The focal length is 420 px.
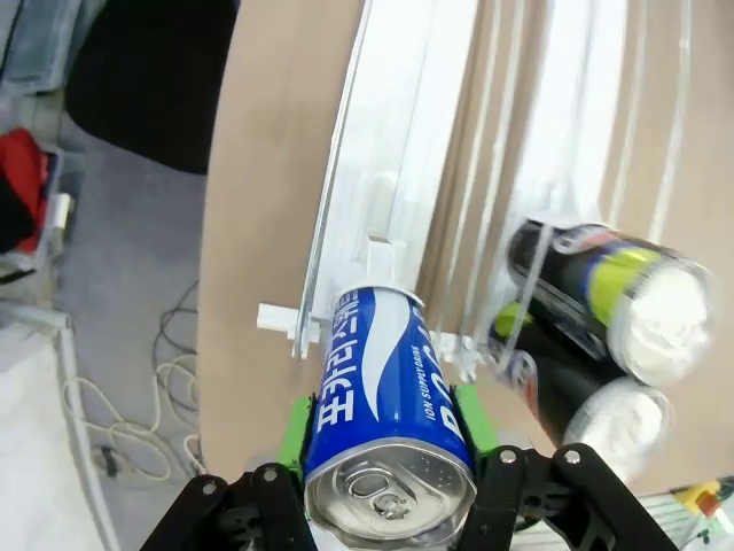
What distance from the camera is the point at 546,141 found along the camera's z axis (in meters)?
0.248

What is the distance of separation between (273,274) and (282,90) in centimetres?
12.2

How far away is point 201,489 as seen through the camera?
0.095 meters

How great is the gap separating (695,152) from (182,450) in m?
1.588

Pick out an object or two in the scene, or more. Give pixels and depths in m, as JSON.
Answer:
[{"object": "blue can", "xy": [384, 385], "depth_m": 0.122}]

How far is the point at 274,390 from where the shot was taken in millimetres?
304

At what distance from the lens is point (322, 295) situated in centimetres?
27.4

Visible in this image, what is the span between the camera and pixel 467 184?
0.260m

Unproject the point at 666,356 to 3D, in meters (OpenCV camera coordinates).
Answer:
(0.126, 0.031, 0.142)

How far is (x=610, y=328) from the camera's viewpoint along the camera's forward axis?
0.475ft

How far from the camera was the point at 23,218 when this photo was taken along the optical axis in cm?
89.5

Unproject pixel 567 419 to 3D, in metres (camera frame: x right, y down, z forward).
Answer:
(0.089, 0.062, 0.166)

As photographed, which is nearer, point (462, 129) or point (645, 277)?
point (645, 277)

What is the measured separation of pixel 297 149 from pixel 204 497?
0.213m

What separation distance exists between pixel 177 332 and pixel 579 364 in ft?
4.097

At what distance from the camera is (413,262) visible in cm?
26.9

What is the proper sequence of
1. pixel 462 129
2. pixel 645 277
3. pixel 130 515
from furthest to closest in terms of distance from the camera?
1. pixel 130 515
2. pixel 462 129
3. pixel 645 277

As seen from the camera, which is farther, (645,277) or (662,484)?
(662,484)
